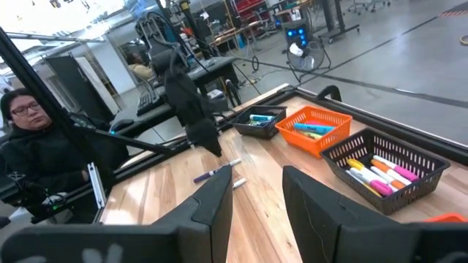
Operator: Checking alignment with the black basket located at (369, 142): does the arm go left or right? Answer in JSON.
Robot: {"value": "right"}
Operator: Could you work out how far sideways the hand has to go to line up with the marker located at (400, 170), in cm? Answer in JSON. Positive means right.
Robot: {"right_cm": 26.2}
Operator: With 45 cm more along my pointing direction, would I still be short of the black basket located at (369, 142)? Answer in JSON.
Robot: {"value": false}
